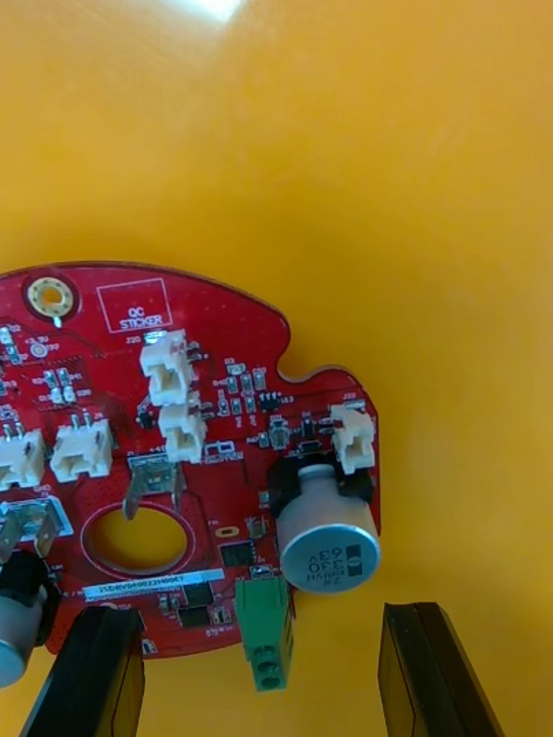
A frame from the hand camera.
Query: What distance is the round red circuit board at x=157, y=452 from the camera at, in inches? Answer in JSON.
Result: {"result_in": 3.5}
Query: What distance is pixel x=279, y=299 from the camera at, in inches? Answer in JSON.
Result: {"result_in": 3.7}
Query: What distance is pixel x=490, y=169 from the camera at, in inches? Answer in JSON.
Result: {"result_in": 3.4}
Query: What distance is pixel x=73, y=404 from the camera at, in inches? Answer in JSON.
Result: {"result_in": 3.3}
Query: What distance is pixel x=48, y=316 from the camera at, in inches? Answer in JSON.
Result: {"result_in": 3.0}
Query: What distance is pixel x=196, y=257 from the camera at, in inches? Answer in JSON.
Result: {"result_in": 3.5}
